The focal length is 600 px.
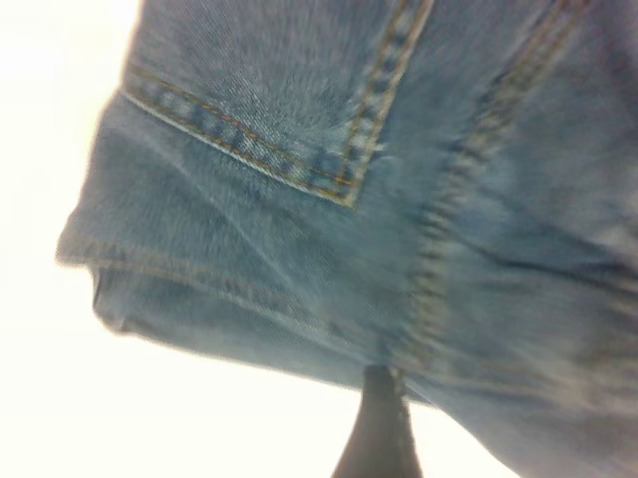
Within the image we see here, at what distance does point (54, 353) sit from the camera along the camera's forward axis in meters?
0.277

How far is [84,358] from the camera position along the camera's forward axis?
0.904 ft

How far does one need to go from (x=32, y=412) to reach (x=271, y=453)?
0.114 metres

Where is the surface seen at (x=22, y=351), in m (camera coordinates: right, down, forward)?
(-0.133, 0.049, 0.279)

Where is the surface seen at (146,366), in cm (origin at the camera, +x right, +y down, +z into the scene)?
(-7.5, 5.5, 27.2)

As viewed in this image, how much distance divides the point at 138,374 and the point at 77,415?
0.037m

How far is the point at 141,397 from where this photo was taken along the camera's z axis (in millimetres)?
275

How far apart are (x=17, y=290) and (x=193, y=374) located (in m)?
0.088

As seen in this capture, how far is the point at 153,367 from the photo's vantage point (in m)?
0.272

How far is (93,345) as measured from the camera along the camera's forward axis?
10.78 inches

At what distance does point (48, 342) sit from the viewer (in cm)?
27.7

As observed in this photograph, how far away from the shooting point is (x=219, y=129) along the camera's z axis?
25.1cm

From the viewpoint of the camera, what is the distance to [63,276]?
0.268m

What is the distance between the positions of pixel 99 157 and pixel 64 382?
104 mm

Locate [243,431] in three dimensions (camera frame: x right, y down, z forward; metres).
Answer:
(-0.031, 0.084, 0.271)

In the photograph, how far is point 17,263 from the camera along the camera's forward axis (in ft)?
0.890

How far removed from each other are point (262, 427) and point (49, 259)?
12.0 cm

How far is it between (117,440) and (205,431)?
0.140ft
